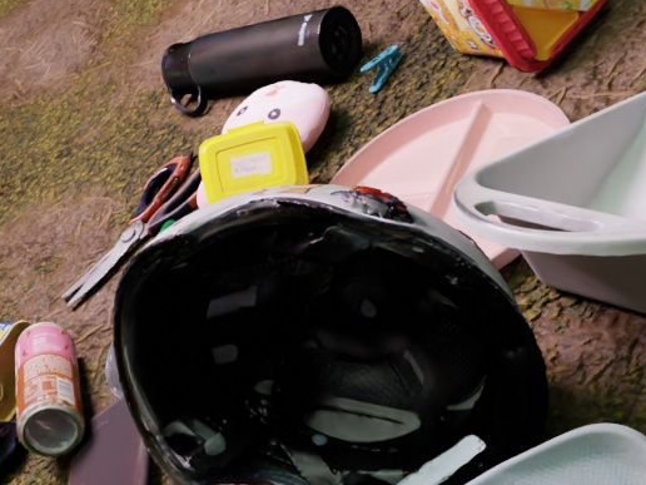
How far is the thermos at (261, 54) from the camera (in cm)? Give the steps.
Edges: (165, 84), (361, 36)
Actual span across the line of sight ≈ 21.7 cm
Span in the image = sqrt((361 - 165)^2 + (84 - 36)^2) = 202 px
Focal length ≈ 1150 px
Depth = focal length * actual span / span in the image = 1150 * 21.7 / 202 = 123.5 cm
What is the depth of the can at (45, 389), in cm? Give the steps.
Edges: (48, 321), (51, 456)
Actual span across the line of sight ≈ 12.1 cm
Span in the image = sqrt((51 - 48)^2 + (456 - 321)^2) = 135 px
Depth = focal length * actual span / span in the image = 1150 * 12.1 / 135 = 103.1 cm
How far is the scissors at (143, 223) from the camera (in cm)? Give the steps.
Edges: (190, 155), (74, 309)
Actual span across the line of sight ≈ 20.0 cm
Span in the image = sqrt((190 - 74)^2 + (309 - 155)^2) = 193 px
Depth = focal length * actual span / span in the image = 1150 * 20.0 / 193 = 119.2 cm
